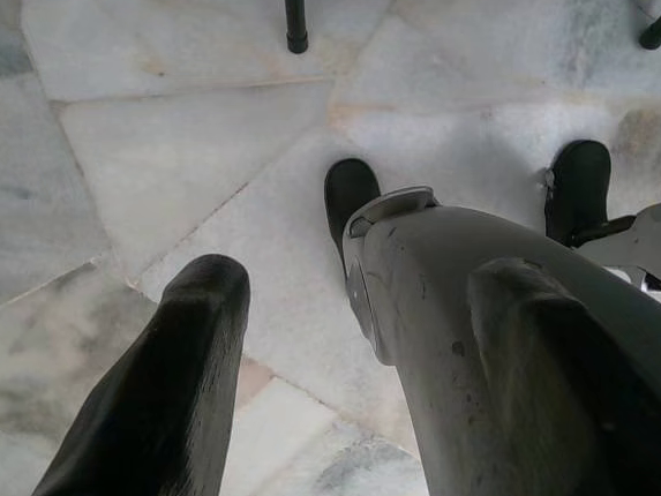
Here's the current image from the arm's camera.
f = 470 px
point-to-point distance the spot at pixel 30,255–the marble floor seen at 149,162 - 0.20m.
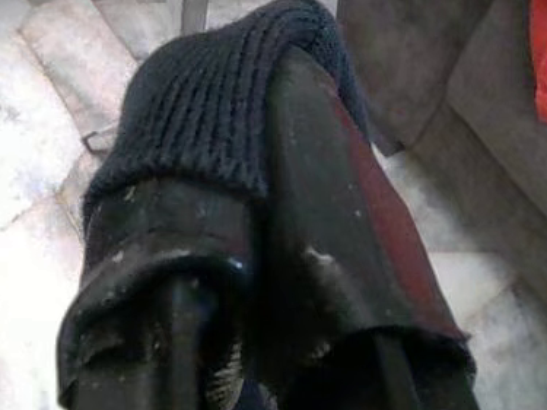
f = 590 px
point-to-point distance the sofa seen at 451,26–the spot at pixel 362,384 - 0.57m.
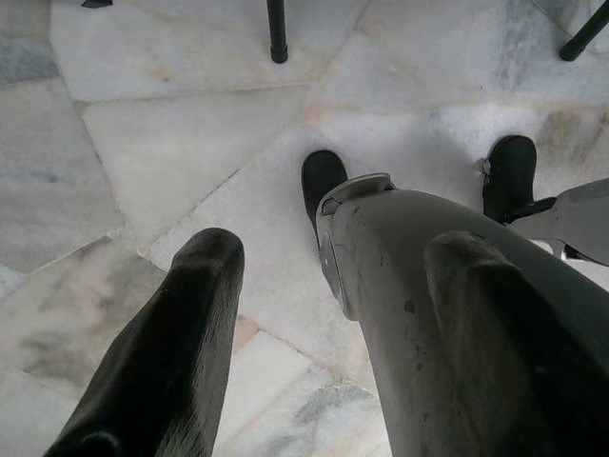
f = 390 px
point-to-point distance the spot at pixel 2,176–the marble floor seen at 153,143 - 0.23m.
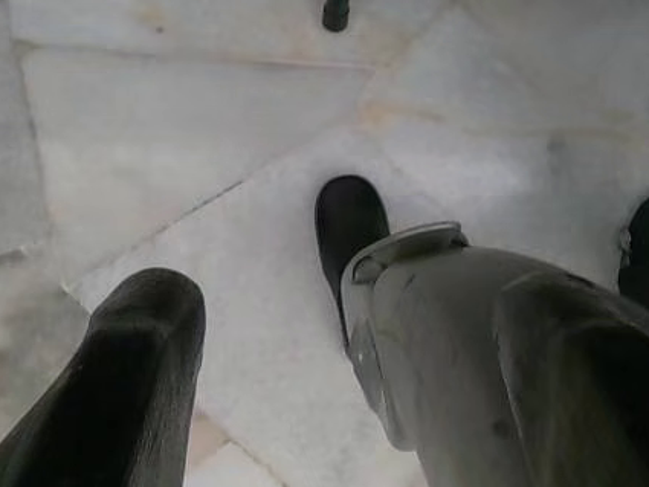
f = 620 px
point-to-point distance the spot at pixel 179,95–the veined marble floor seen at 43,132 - 0.14m.
